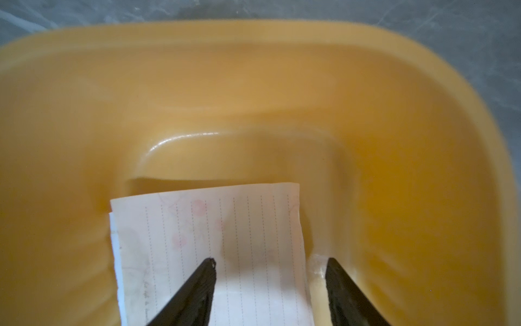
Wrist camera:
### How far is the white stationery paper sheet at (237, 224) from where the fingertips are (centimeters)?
3

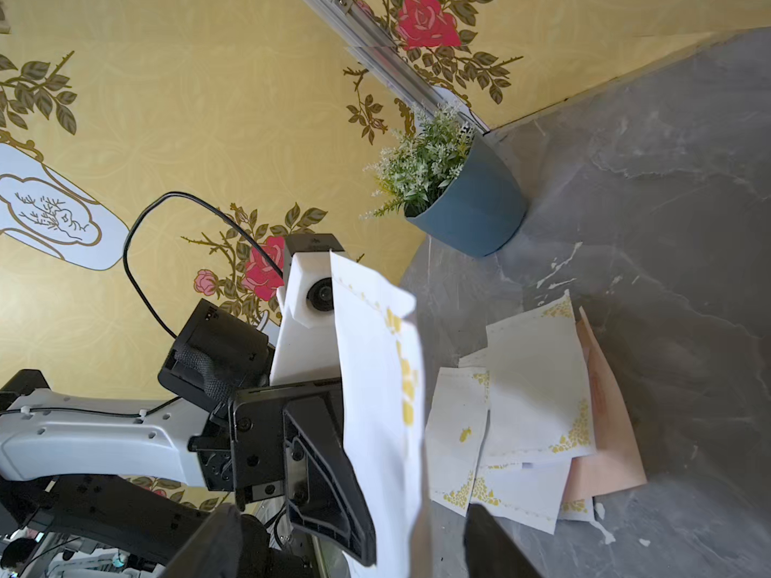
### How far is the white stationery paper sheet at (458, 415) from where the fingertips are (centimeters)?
36

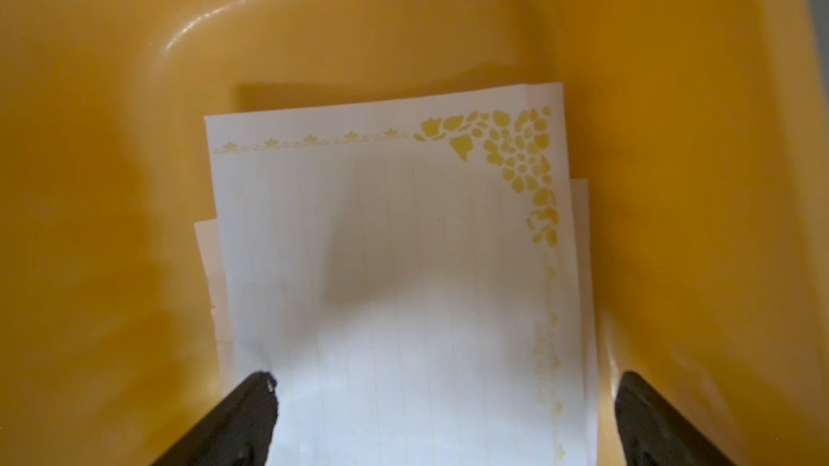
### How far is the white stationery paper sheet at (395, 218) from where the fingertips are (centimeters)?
4

